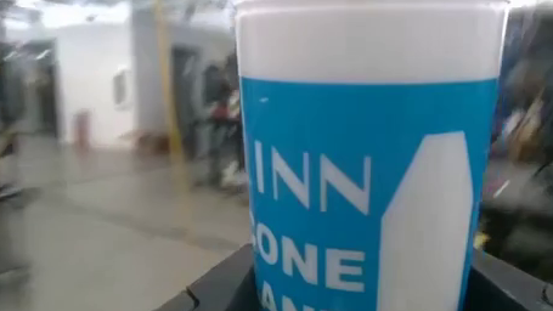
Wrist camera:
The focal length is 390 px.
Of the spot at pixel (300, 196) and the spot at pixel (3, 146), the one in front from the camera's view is the spot at pixel (300, 196).
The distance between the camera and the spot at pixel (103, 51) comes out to 17.9 ft.
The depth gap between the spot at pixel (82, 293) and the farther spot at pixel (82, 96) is 10.0 ft.
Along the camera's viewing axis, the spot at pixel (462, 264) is 0.2 ft out.
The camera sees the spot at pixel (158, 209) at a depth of 13.2 ft.
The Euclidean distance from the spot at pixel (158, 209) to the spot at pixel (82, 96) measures 8.1 ft.
